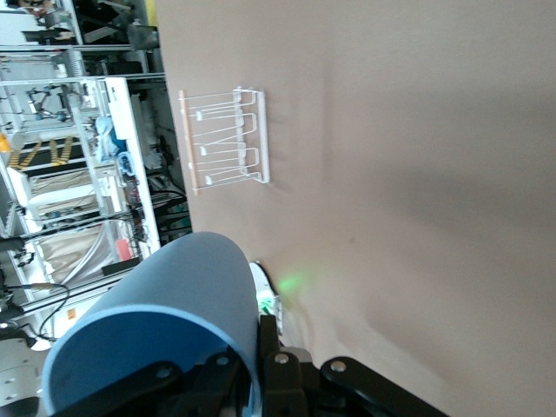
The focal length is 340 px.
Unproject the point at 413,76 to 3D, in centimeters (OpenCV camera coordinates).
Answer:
(18.6, -18.7, 46.7)

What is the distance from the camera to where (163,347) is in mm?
185

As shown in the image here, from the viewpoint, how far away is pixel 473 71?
1.313ft

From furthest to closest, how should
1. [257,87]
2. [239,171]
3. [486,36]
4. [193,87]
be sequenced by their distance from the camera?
[193,87], [239,171], [257,87], [486,36]

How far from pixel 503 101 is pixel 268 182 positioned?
586mm

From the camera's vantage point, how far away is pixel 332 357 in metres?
0.853

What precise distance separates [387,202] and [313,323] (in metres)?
0.459

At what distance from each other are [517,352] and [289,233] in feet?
1.737

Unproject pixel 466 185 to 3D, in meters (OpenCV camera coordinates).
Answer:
(0.248, -0.033, 0.445)

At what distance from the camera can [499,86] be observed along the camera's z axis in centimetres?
38.1

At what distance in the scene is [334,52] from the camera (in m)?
0.578

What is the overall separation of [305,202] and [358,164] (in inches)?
7.95

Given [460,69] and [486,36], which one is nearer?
[486,36]

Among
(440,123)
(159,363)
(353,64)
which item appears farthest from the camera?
(353,64)

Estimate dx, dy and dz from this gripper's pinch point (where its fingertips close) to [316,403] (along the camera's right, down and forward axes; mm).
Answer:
(22, 2, -57)

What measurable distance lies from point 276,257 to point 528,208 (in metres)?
0.665

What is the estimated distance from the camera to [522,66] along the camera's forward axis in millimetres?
359

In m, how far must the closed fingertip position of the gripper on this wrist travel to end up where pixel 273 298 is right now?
0.868

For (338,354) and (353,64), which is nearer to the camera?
(353,64)

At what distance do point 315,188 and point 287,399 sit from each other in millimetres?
645

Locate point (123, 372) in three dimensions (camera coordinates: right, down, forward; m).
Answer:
(-0.077, 0.080, 0.163)

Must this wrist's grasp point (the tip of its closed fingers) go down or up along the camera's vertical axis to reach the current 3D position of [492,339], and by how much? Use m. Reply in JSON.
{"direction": "down", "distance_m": 0.123}

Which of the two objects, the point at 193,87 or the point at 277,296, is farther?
the point at 193,87

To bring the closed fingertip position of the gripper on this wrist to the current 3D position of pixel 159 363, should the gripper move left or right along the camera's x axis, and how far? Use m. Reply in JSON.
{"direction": "left", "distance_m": 0.030}

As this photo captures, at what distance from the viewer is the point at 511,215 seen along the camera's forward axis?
1.337 ft

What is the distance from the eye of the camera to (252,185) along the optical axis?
975 millimetres

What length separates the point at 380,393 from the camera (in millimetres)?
97
